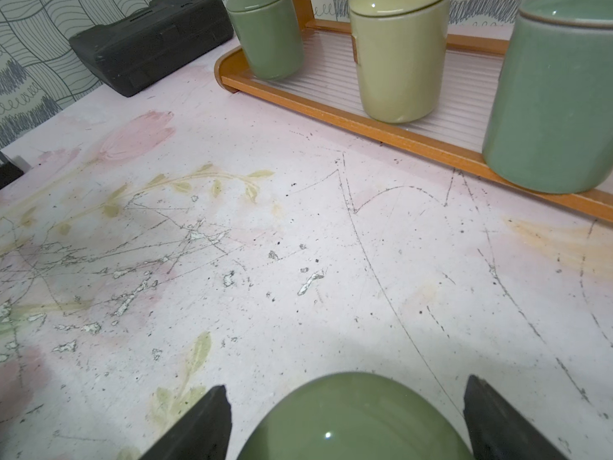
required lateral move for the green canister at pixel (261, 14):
left
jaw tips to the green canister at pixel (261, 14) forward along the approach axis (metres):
0.310
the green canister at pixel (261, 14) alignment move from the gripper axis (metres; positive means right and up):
[-0.094, 0.156]
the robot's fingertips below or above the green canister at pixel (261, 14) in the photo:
below
